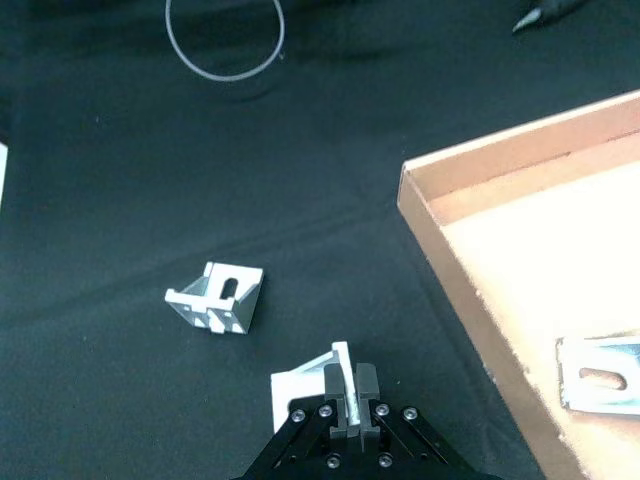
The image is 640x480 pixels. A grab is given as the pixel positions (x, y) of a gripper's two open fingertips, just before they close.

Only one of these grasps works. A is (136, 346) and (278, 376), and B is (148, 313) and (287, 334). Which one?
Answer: B

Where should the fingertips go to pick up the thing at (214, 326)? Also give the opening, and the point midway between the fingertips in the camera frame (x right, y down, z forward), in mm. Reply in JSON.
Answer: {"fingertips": [[178, 286], [273, 302]], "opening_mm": 58, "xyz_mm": [-54, 31, 226]}

